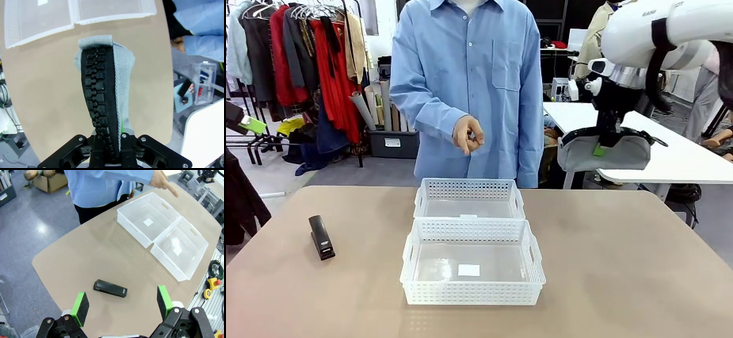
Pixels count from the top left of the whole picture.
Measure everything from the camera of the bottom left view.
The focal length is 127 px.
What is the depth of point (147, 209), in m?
0.67
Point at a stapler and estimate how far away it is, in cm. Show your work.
Position in the image: (110, 288)
Edge pixels: (94, 283), (126, 293)
Size in the image = √((126 − 94)² + (293 − 283)²) = 34 px
True size ≈ 11.7 cm
Depth = focal length × true size ÷ size in the image = 127 × 11.7 ÷ 34 = 43.7 cm
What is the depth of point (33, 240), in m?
1.47
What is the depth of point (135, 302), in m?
0.45
